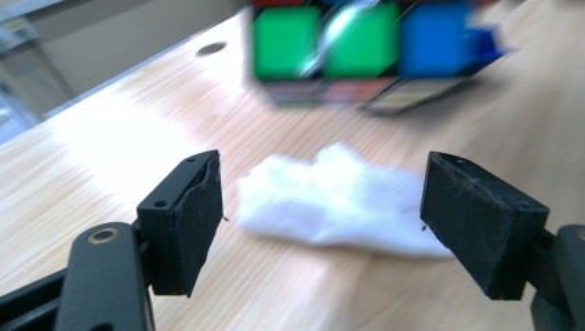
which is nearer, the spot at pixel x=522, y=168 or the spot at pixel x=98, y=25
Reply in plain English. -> Between the spot at pixel x=98, y=25 and the spot at pixel x=522, y=168, the nearer to the camera turns out to be the spot at pixel x=522, y=168.
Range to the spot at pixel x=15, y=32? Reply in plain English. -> Along the camera's viewing axis, the spot at pixel x=15, y=32 is 112.3 centimeters out.
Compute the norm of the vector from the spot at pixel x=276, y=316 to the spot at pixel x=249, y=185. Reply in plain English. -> Taking depth into account, the spot at pixel x=276, y=316 and the spot at pixel x=249, y=185 are 10.1 centimeters apart.
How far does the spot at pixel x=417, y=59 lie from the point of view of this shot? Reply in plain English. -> Relative to the camera, the spot at pixel x=417, y=59 sits at a depth of 10.7 centimeters.
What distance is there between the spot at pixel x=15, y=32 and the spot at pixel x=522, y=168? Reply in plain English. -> The 3D distance between the spot at pixel x=15, y=32 and the spot at pixel x=522, y=168 comes to 159.2 centimeters.
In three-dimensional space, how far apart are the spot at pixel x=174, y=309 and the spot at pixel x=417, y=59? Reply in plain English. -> The spot at pixel x=174, y=309 and the spot at pixel x=417, y=59 are 17.4 centimeters apart.
